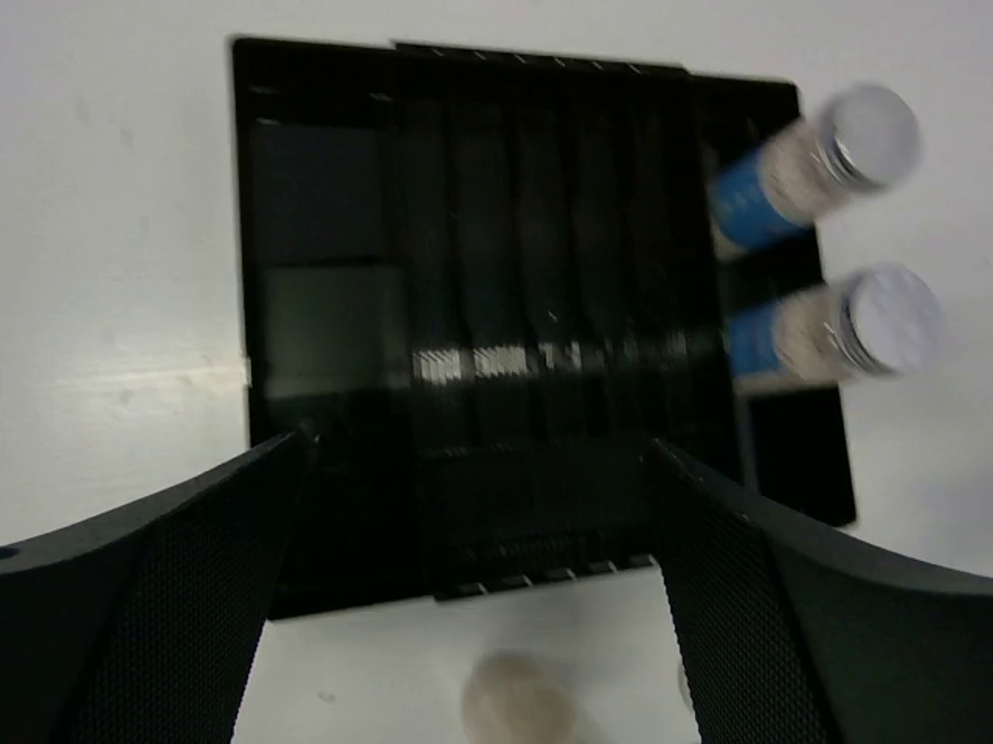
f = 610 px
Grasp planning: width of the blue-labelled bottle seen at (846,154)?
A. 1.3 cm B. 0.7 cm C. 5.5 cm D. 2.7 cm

C.

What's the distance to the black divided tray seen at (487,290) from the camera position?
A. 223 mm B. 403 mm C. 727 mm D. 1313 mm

B.

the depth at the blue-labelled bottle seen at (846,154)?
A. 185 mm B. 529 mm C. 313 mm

C.

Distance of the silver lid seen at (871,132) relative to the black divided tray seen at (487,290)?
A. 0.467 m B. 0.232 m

B.

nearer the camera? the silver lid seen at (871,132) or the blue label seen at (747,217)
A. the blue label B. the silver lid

B.

